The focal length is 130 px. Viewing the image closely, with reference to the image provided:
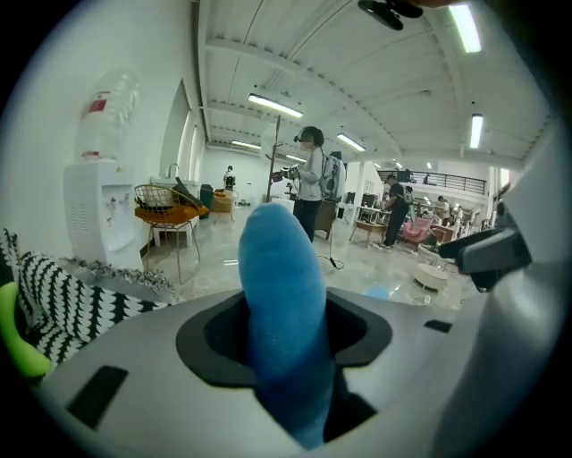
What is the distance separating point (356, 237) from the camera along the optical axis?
3195 millimetres

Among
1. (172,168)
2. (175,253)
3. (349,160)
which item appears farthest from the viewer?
(349,160)

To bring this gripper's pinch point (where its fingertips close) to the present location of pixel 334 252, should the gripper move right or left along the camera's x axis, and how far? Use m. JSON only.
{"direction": "right", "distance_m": 0.776}

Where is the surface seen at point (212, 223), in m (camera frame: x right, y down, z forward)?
(-1.527, 0.006, 2.644)

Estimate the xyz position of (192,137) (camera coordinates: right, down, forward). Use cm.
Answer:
(-246.7, -229.4, 283.7)

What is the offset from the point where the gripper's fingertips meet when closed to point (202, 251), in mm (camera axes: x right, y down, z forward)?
(-966, 284, 1302)

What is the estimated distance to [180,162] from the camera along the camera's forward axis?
2.44m

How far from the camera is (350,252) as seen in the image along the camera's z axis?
2108mm

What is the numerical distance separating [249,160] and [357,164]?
183.27 inches

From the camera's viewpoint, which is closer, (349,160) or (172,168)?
(172,168)

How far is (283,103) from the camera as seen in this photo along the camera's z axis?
2.57 metres

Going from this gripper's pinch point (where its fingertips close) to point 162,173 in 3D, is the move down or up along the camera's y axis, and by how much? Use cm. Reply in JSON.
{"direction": "up", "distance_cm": 69.4}

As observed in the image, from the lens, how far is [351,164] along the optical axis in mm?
5365

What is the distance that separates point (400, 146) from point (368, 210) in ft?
8.45

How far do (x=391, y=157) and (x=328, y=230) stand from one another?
3.89 meters

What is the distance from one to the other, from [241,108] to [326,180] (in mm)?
3332

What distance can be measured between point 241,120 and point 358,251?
4.74 m

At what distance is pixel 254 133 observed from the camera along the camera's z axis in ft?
14.84

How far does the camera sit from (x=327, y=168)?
1352 mm

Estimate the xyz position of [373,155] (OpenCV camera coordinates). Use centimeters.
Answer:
(333.7, -256.1, 425.8)

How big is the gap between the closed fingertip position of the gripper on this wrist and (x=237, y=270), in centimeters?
125.6

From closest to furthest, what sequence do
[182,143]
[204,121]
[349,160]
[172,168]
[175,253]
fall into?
1. [175,253]
2. [172,168]
3. [182,143]
4. [204,121]
5. [349,160]

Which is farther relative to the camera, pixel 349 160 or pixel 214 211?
pixel 349 160

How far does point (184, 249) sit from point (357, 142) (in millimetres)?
4821

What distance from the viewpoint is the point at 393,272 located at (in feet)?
4.93

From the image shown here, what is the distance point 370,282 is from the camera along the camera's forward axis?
1.25 m

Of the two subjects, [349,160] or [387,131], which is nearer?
[387,131]
